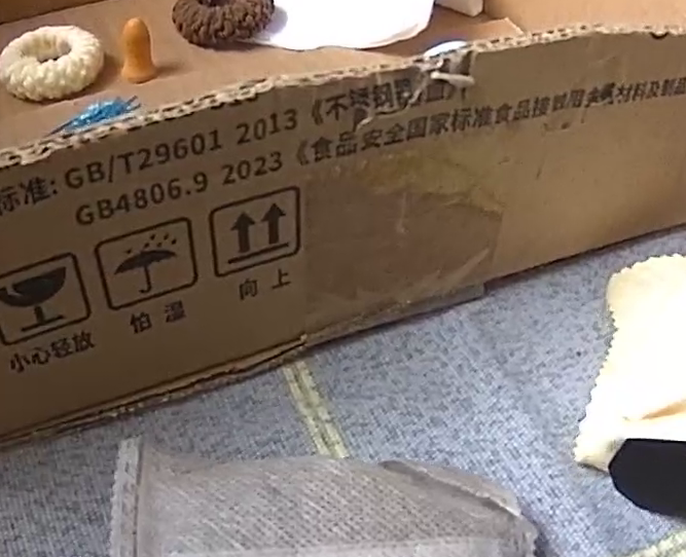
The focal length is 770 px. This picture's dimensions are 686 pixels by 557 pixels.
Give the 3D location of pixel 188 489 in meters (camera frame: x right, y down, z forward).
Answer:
(-0.031, 0.042, 0.148)

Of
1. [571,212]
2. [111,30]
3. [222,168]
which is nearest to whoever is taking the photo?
[222,168]

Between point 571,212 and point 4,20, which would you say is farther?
point 4,20

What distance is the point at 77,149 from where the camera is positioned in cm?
13.2

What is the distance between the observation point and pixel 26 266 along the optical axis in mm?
142

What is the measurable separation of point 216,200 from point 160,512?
0.064 m

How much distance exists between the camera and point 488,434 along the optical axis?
18.5cm

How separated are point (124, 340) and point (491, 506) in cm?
8.7

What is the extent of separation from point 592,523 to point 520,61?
0.108 metres

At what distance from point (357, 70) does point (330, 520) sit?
9.0 centimetres

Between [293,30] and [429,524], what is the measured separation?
226 millimetres

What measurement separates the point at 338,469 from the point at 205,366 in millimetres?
51

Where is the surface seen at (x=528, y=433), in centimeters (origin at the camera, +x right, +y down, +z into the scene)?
(4.7, 3.8, 18.6)

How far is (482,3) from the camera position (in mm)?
334

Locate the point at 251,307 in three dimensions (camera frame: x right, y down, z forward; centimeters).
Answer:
(-2.1, 0.7, 18.0)

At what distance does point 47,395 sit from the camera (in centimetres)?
16.7

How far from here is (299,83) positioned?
0.483ft

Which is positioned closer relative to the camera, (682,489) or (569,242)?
(682,489)

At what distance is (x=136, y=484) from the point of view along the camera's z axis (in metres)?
0.150

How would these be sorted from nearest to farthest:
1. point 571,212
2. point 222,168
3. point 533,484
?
1. point 222,168
2. point 533,484
3. point 571,212

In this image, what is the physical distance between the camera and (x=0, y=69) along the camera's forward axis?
10.45 inches

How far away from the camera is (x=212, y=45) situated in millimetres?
303
